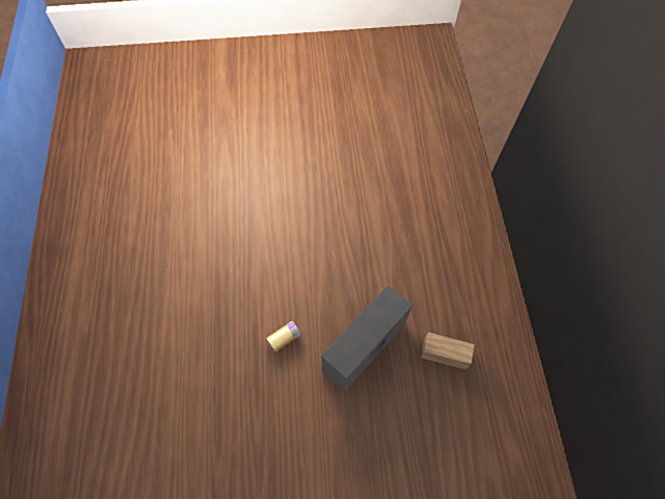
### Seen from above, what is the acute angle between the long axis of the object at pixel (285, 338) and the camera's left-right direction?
36°.

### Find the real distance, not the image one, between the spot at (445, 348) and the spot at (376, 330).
0.15 m.

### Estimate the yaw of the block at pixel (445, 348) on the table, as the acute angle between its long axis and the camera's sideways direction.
15°.

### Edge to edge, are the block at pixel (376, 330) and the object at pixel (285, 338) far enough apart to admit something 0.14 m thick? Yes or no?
No.

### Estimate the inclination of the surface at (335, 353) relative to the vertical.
90°.

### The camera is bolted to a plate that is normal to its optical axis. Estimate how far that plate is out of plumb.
63°.

